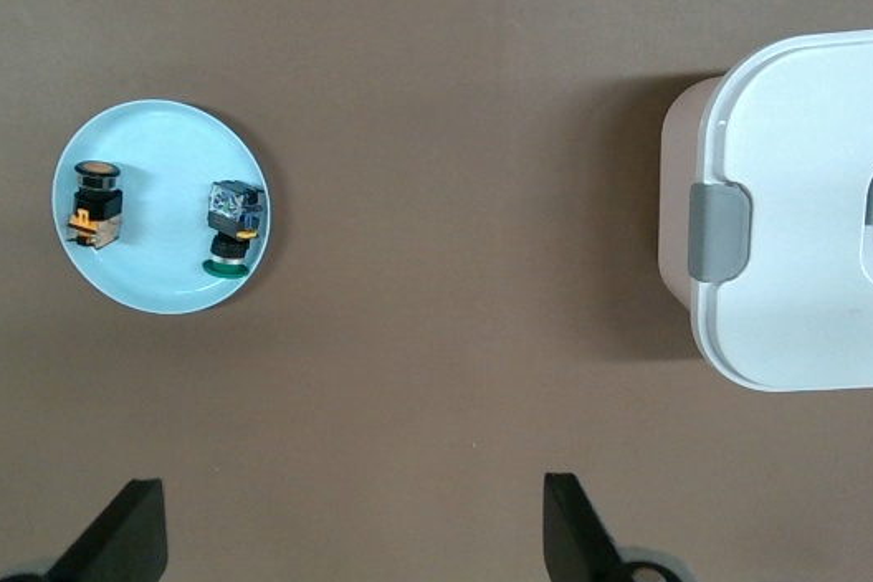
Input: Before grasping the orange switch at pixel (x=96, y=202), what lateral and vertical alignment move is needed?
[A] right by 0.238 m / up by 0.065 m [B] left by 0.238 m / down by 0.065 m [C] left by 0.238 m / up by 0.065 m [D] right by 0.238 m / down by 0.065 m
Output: [C]
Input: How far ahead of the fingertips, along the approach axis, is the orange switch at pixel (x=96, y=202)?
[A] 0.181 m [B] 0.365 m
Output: [B]
